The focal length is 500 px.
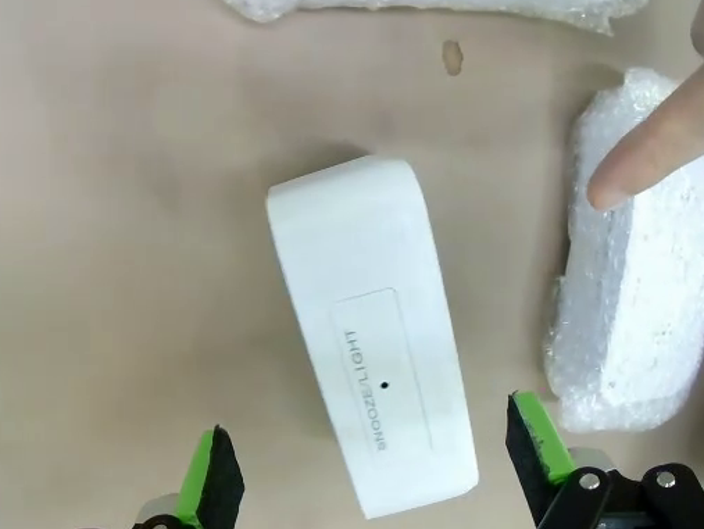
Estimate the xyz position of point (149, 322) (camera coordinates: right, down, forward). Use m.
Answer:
(-0.092, 0.026, 0.215)

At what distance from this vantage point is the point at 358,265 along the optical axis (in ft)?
0.494

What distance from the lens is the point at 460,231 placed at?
0.228m

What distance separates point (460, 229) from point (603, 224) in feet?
0.215

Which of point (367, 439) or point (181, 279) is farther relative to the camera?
point (181, 279)

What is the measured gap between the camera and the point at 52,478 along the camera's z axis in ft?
0.746

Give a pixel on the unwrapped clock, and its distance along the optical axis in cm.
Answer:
[368, 363], 15.9 cm

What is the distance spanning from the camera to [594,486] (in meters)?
0.088

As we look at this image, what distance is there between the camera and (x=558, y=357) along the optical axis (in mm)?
221

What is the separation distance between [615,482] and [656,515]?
1.4cm

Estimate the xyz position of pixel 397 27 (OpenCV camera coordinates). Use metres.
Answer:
(0.020, -0.102, 0.199)

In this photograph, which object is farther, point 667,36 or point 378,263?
point 667,36

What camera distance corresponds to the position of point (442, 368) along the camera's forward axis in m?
0.164

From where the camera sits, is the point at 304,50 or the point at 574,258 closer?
the point at 304,50

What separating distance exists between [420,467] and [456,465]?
1.5 centimetres

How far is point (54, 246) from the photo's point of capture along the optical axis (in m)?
0.199

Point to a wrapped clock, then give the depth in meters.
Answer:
(649, 307), 0.195 meters

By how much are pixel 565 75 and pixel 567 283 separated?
0.100 metres

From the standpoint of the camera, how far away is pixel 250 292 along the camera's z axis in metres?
0.219
